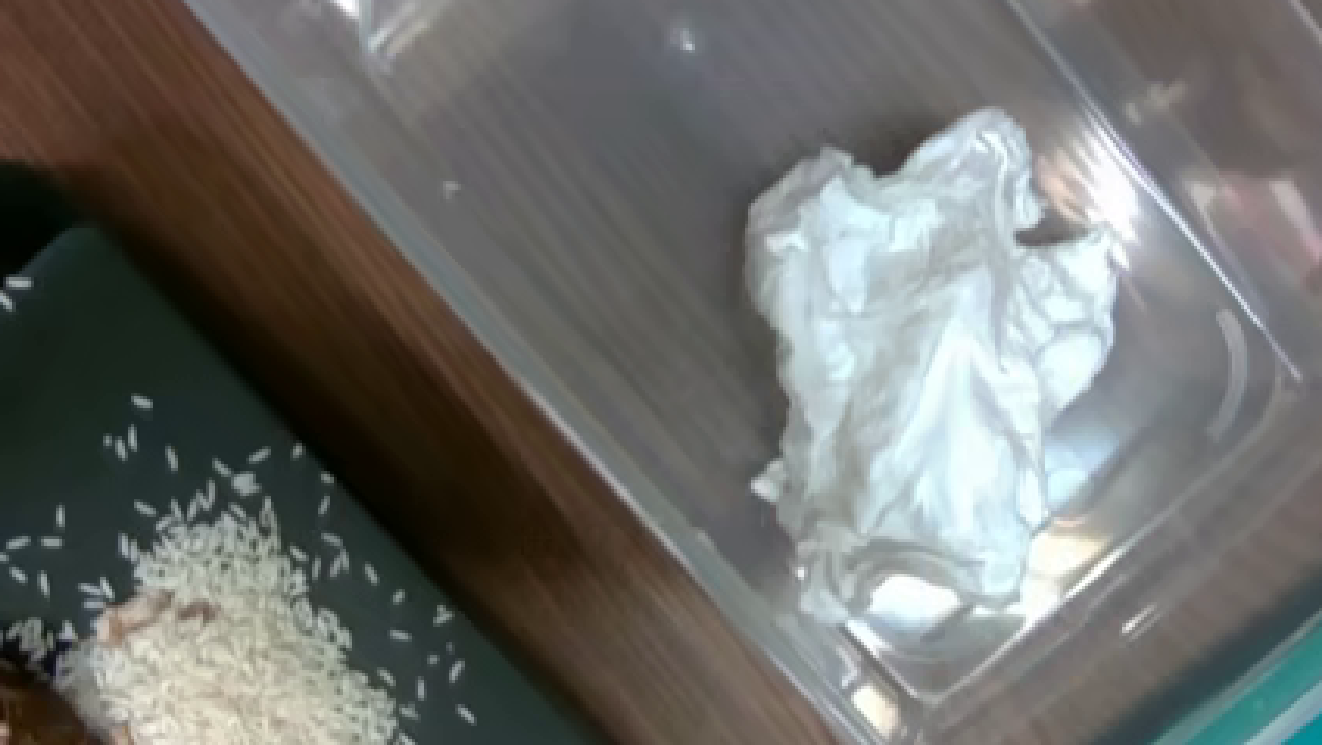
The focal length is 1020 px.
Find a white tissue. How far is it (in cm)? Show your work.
Pixel: (946, 322)
Opposite edges: (930, 142), (937, 585)
Size in the image = sqrt((937 - 930)^2 + (585 - 142)^2) = 443 px
True size ≈ 11.5 cm
Distance from the camera = focal length * true size / size in the image = 1020 * 11.5 / 443 = 26.5 cm
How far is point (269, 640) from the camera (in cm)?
30.8
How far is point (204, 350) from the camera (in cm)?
29.9
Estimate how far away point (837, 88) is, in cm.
30.2
